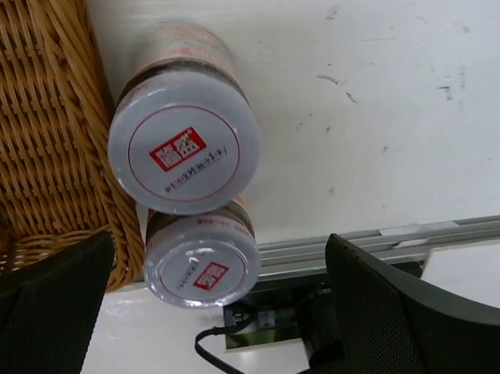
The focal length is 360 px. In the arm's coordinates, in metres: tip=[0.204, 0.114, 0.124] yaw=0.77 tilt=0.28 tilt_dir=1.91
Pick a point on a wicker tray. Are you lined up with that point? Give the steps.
Wicker tray: at (24, 96)
Where the gripper would land: (215, 215)
Offset right in the image ~ -0.102 m
Offset up in the image ~ 0.028 m
Image right, in the arm's axes = (cos(yaw), sin(yaw)) = (cos(0.77), sin(0.77)) = (0.718, 0.696)
Image up, in the arm's axes = (-sin(yaw), cos(yaw)) = (-0.696, 0.718)
Move = offset right * image right + offset up * image up = -0.102 * (0.718, 0.696) + 0.028 * (-0.696, 0.718) = (-0.093, -0.051) m
Target = tip + move = (0.204, 0.114) + (-0.093, -0.051) = (0.111, 0.063) m
Distance to move = sqrt((-0.093)**2 + (-0.051)**2) = 0.106 m
Lined up (within 0.02 m)? 0.106 >= 0.02, so no
